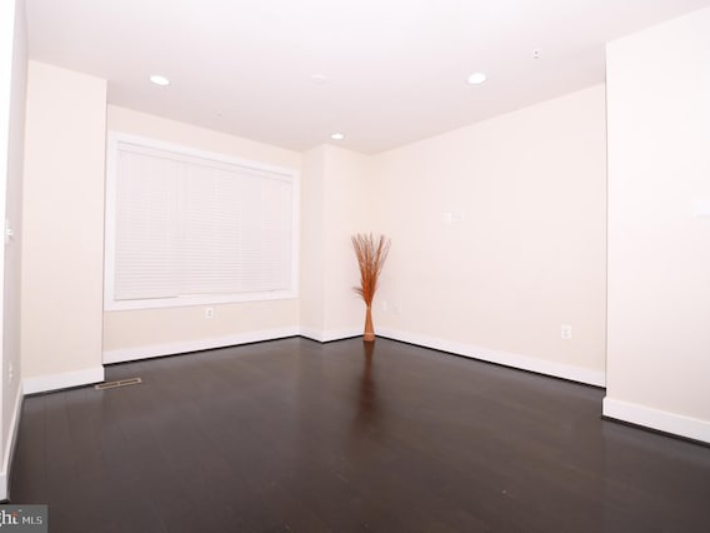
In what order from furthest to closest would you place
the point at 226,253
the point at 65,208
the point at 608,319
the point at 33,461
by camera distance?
the point at 226,253 > the point at 65,208 > the point at 608,319 > the point at 33,461

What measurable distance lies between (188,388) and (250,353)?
1.16 m

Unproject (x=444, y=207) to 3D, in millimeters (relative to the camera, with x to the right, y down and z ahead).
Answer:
(1127, -748, 4441)

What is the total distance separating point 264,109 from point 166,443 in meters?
3.13

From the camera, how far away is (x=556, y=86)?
3176 millimetres

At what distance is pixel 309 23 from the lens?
239cm

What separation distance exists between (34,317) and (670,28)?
16.7ft

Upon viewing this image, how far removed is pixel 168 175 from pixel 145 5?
81.5 inches

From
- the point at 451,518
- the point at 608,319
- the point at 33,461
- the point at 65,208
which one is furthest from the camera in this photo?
the point at 65,208

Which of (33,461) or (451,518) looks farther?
(33,461)

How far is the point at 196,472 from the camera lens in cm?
185

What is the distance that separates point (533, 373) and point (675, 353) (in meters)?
1.39

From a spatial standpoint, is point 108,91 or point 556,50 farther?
point 108,91

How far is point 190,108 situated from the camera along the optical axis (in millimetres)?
3745

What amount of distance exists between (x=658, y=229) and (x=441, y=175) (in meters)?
2.49

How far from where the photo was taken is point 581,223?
3.24 meters

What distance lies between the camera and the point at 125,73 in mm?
3069

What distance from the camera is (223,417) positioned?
8.25 ft

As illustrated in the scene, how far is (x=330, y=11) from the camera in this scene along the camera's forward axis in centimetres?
228

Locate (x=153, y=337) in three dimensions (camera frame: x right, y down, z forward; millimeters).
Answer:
(-2236, 783, 3973)

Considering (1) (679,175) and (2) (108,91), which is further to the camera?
(2) (108,91)

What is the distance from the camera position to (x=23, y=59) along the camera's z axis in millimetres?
2400

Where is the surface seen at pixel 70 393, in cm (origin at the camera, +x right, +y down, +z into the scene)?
(-231, 103, 293)
